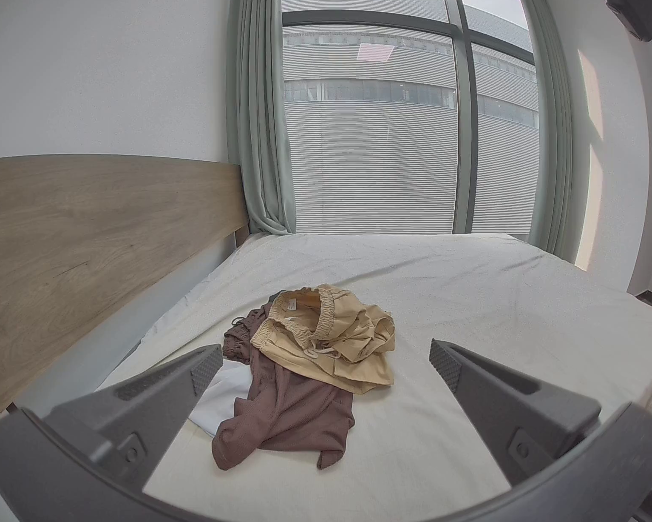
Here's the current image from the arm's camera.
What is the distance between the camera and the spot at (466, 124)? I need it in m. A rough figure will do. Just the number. 1.3
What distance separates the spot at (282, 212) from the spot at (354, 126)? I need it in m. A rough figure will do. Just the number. 0.8
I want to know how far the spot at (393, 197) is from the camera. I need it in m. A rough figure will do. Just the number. 1.5
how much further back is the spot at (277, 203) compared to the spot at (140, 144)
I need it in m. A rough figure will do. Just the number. 0.9
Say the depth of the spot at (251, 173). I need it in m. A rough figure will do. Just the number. 1.2
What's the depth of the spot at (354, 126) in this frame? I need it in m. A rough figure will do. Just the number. 1.3
